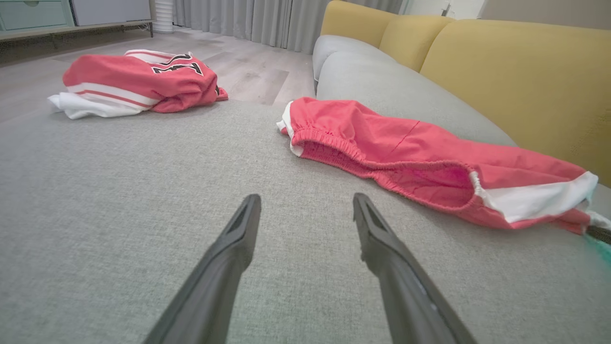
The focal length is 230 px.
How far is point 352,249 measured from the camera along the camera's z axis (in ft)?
0.584

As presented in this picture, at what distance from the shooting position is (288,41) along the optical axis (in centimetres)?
331.4

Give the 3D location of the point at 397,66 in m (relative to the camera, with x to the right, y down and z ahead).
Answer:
(0.482, -0.610, 1.215)

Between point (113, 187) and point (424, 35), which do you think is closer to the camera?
point (113, 187)

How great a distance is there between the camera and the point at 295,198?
0.685 feet

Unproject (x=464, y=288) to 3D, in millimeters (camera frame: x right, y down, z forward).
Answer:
(117, 79, 170)

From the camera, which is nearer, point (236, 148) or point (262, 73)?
point (236, 148)

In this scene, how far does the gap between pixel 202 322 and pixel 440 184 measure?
23.7 cm

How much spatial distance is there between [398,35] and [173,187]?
2.341 meters

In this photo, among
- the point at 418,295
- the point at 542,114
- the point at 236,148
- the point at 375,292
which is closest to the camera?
the point at 418,295

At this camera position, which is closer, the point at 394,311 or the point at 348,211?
the point at 394,311

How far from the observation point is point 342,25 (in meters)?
2.477

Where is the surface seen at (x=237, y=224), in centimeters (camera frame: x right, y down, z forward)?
(-2.5, 1.5, 8.7)

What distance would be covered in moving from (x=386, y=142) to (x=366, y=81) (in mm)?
593

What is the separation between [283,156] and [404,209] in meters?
0.135

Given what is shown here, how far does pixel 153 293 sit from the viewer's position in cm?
13.3

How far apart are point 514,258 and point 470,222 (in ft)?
0.146

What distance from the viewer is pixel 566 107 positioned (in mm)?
592

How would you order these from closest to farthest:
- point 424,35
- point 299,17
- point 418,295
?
1. point 418,295
2. point 424,35
3. point 299,17

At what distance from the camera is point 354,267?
0.168 m

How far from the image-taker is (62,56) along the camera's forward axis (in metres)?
1.466

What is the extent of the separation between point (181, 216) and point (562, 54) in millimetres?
1032

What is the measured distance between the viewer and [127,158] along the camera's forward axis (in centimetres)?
21.5
